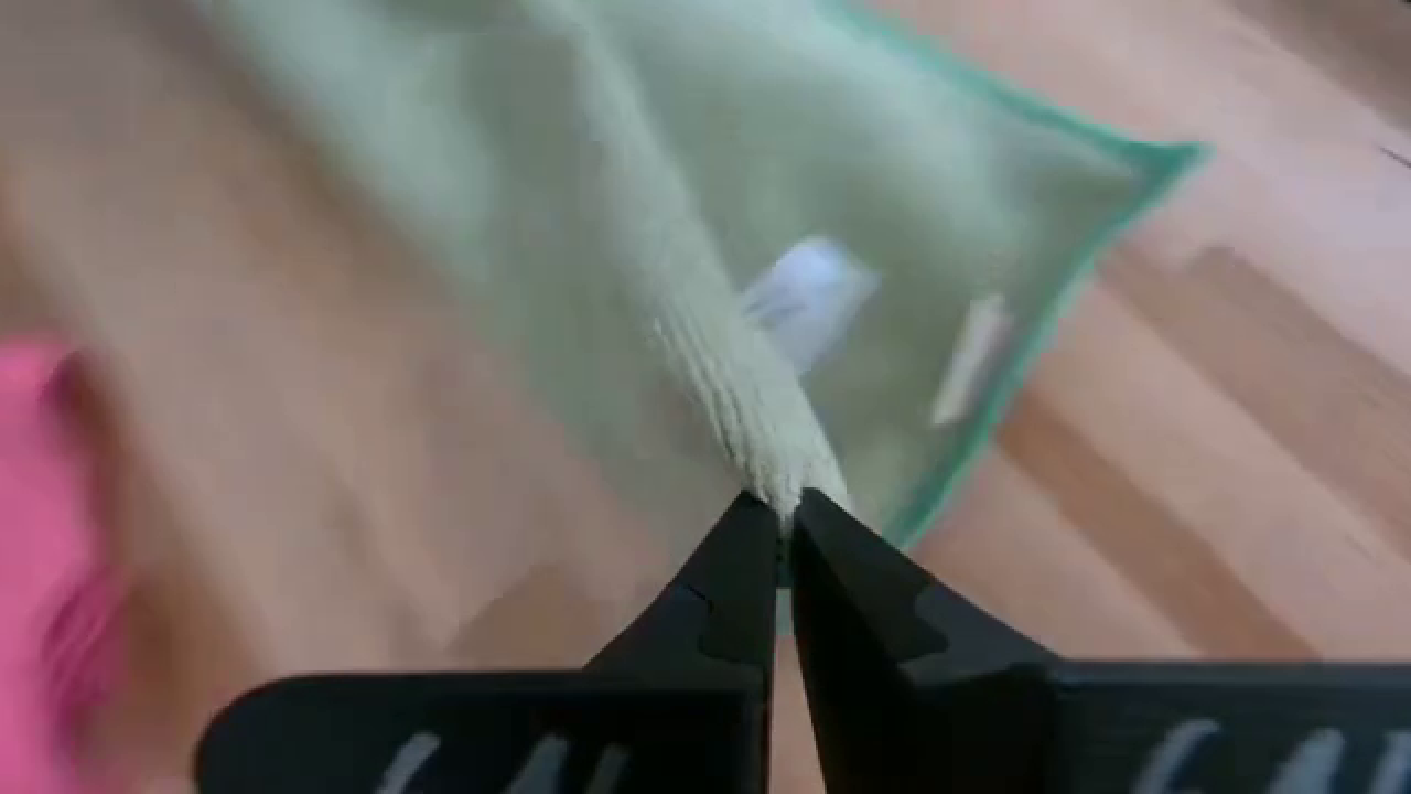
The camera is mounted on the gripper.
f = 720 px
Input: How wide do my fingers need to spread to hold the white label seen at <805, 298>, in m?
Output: 0.028 m
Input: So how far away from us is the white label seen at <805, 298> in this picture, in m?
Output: 0.180 m
